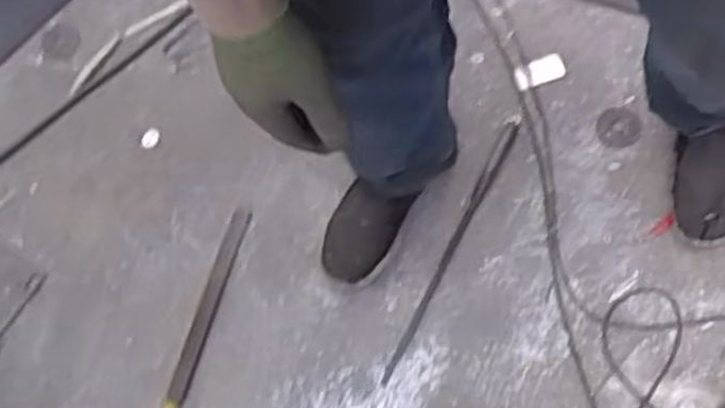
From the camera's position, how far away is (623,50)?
1.223 meters

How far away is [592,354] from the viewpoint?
1.053m

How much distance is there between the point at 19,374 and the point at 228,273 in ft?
1.090

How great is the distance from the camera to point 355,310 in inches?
45.89

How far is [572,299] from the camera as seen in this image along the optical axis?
1.088 meters

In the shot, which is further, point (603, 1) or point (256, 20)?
point (603, 1)

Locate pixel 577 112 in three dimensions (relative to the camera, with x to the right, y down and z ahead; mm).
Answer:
(321, -135, 1188)

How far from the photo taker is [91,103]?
1394 mm

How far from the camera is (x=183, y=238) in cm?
126.0

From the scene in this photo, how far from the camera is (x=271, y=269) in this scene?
1.217 meters

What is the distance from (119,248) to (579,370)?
27.41 inches

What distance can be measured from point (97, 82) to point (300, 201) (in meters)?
0.416

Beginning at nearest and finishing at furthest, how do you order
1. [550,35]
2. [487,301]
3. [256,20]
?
[256,20]
[487,301]
[550,35]

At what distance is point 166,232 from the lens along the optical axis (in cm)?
126.6

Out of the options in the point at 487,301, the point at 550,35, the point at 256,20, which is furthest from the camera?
the point at 550,35

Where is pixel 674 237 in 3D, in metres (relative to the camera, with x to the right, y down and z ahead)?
(0.440, 0.046, 1.094)

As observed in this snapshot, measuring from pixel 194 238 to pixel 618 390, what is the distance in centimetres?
65.4

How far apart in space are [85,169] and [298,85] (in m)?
0.818

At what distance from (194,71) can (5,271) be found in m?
0.419

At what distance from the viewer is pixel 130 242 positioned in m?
1.269

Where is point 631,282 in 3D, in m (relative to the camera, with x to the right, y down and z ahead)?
(0.374, 0.107, 1.083)

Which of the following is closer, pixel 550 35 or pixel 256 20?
pixel 256 20
